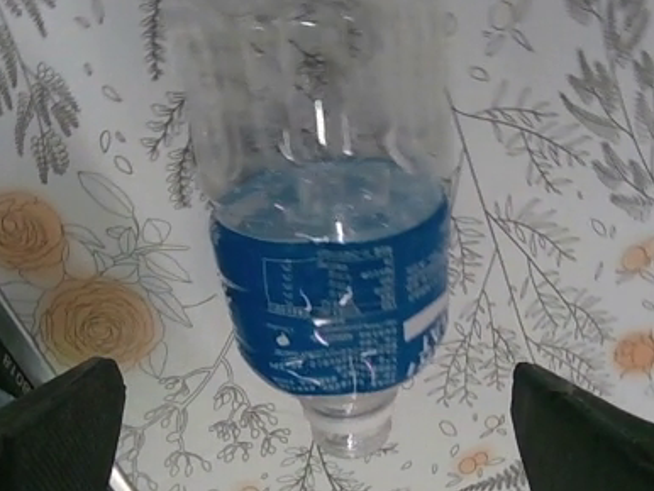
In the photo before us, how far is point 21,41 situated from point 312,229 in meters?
0.100

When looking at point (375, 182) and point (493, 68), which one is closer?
point (375, 182)

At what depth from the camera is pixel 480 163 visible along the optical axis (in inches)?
8.87

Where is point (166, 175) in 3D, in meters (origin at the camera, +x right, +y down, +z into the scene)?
(-0.050, -0.022, 0.208)

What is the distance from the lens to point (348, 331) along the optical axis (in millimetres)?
169

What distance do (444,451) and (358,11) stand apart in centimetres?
17.8

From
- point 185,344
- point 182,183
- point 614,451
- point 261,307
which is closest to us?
point 614,451

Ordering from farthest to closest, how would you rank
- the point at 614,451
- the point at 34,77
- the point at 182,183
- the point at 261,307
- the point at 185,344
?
the point at 185,344 > the point at 182,183 > the point at 34,77 > the point at 261,307 > the point at 614,451

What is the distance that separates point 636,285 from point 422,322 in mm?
125

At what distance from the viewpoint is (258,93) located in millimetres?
203

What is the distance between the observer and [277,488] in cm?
26.9

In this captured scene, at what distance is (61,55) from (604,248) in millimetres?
195

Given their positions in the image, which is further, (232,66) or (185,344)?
(185,344)

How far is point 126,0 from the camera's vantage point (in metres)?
0.187

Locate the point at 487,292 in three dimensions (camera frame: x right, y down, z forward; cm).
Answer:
(5.9, 1.7, 24.7)

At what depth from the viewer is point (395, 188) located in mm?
176

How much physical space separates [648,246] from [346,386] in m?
0.141

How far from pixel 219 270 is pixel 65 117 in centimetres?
6.7

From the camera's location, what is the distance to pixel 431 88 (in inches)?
8.34

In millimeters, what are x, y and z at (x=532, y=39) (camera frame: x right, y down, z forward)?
(64, -64, 211)

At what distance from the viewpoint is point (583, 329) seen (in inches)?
10.32

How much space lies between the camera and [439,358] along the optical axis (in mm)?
256

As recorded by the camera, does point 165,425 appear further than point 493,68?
Yes
